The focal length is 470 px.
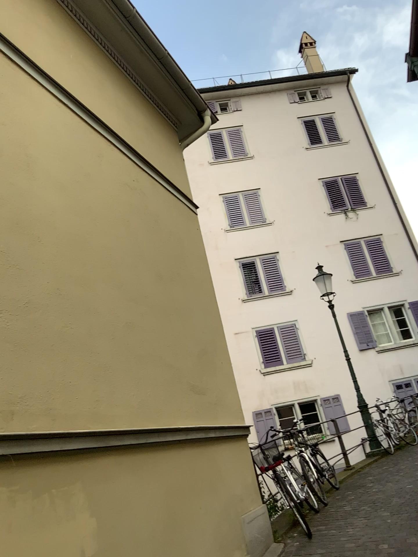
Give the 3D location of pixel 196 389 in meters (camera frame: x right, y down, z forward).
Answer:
(-0.14, 1.10, 4.55)

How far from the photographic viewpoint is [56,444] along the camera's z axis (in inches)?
102

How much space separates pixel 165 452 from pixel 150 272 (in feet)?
5.46

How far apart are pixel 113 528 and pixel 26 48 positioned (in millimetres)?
3654

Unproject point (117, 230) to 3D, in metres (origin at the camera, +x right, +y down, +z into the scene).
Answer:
(-0.83, -0.41, 4.16)

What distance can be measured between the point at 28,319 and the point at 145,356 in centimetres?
128

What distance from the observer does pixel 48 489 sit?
247 cm

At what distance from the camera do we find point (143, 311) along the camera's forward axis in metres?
4.09

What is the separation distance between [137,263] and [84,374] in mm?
1438

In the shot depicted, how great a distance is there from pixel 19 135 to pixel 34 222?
2.26 ft

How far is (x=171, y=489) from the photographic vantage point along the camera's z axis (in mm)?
3533

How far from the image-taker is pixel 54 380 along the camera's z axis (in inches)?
111

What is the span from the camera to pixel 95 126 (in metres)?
4.49

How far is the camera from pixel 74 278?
335 centimetres

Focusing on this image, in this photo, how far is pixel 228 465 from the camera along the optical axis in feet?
15.1

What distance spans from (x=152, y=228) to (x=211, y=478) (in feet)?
8.24

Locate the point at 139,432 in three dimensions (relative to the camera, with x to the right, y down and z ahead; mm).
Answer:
(-503, 1114, 3324)

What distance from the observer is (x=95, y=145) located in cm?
435
